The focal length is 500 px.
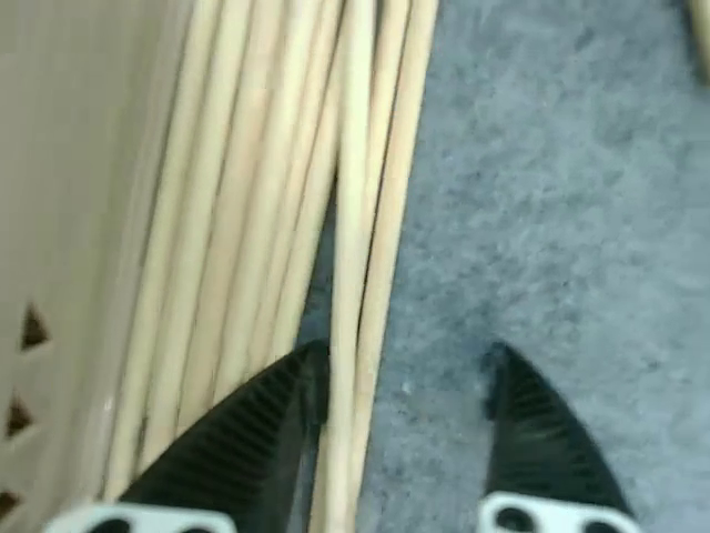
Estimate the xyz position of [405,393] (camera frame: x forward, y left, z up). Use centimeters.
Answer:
(12.0, -0.9, -3.1)

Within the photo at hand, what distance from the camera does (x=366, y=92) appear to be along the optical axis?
0.110 metres

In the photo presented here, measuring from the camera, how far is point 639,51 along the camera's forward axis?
0.361 feet

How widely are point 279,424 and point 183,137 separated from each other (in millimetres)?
66

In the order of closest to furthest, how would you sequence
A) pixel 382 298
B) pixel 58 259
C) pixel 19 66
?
pixel 19 66
pixel 58 259
pixel 382 298

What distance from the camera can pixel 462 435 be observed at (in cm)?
12.1

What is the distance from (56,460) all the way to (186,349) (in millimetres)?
33

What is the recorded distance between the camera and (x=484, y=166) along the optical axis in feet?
0.373

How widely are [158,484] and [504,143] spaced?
0.315 ft

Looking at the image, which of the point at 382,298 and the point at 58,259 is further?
the point at 382,298

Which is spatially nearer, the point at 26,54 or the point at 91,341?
the point at 26,54

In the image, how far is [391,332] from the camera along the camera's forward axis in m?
0.119

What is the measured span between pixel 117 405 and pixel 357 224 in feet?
0.231

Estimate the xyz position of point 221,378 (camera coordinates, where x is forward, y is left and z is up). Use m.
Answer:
(0.118, 0.035, -0.026)

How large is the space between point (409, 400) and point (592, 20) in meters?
0.095

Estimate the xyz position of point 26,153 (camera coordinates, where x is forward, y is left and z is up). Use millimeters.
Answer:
(75, 51, 17)

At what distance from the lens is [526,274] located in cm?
11.6

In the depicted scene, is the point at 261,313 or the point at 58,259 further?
the point at 261,313

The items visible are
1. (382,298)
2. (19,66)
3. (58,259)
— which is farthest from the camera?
(382,298)

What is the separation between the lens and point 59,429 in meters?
0.103

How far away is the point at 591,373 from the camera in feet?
0.389

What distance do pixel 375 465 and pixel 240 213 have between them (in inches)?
2.71

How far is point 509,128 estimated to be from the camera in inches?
4.44
